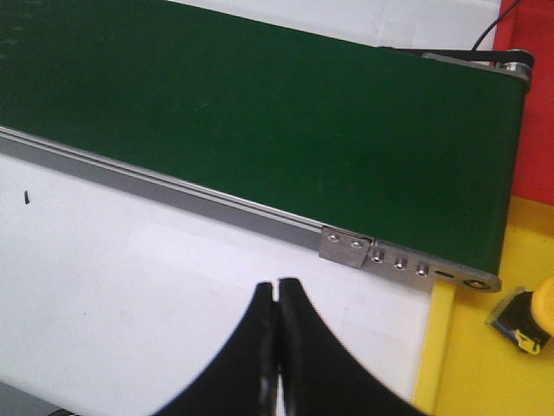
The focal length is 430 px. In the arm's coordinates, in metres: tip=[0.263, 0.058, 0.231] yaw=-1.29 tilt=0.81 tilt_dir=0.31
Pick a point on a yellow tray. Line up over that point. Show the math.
Yellow tray: at (473, 373)
Spot straight below the gripper: (295, 364)
Offset right in the image ≈ 0.123 m
Offset up in the image ≈ -0.002 m
Image right, in the arm's axes = (cos(yaw), sin(yaw)) = (cos(-1.29), sin(-1.29)) = (0.277, -0.961)
Image up, in the arm's axes = (-sin(yaw), cos(yaw)) = (0.961, 0.277)
Move = offset right × image right + offset up × image up = 0.123 × (0.277, -0.961) + (-0.002) × (0.961, 0.277) = (0.032, -0.119) m
New position = tip + move = (0.263, 0.058) + (0.032, -0.119) = (0.295, -0.061) m
Length of the move = √(0.032² + (-0.119)²) = 0.123 m
Lined up before moving (within 0.02 m)? 0.123 ≥ 0.02, so no
